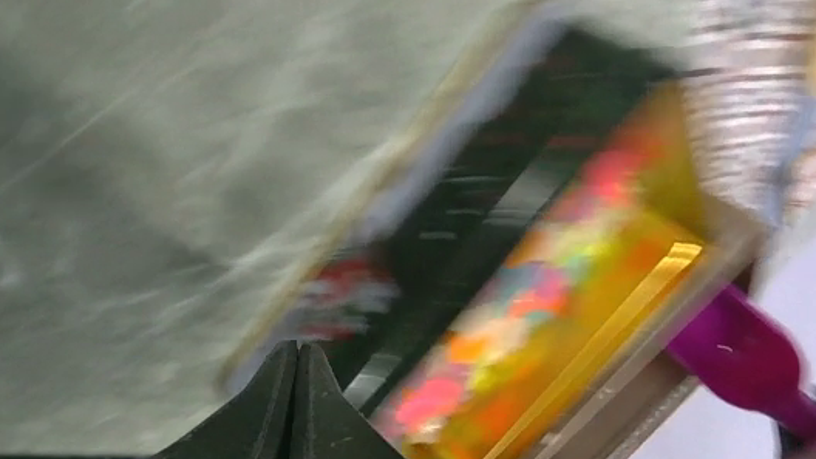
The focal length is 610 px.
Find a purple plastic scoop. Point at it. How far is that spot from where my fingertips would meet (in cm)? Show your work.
Where the fingertips would meet: pixel (301, 357), depth ≈ 14.9 cm
Purple plastic scoop: pixel (741, 354), depth ≈ 38.1 cm
Forward = object depth - fingertip depth = 38.1 - 14.9 = 23.2 cm
Right of the fingertips ≈ 27.1 cm
Down from the fingertips ≈ 2.7 cm
Total distance = √(forward² + right² + down²) = √(23.2² + 27.1² + 2.7²) = 35.8 cm
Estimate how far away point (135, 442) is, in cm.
20.6
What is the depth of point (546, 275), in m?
0.29
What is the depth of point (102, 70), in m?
0.12
